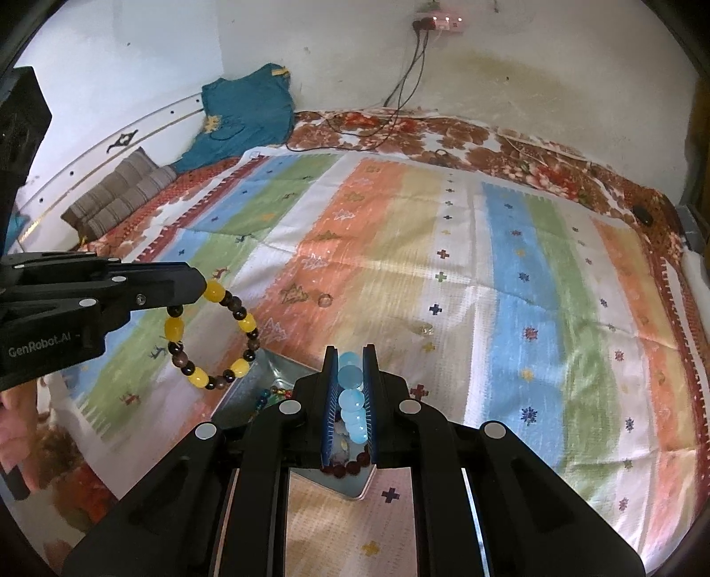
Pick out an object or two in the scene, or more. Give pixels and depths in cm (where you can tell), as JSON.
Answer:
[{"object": "metal tray", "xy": [271, 377], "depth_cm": 26.4}, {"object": "yellow-and-dark bead bracelet", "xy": [212, 333]}]

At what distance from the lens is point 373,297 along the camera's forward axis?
0.362 metres

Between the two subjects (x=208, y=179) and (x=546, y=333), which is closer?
(x=546, y=333)

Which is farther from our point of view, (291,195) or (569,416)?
(291,195)

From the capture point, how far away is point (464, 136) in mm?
726

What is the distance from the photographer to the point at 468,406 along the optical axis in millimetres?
245

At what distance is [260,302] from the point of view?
14.09 inches

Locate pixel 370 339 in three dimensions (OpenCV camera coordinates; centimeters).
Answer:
(1.9, 5.8, 32.1)

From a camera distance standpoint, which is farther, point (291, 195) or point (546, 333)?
point (291, 195)

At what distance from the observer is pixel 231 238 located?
1.494ft

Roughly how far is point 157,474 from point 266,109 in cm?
109.7

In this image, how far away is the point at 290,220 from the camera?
0.485m

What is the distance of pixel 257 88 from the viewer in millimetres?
837

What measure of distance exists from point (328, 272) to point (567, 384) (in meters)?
0.371

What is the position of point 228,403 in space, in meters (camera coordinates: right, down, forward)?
(-0.111, 0.100, 0.209)

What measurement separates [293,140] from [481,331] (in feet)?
2.670

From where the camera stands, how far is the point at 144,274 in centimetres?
9.4

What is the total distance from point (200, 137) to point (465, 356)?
1.054 meters
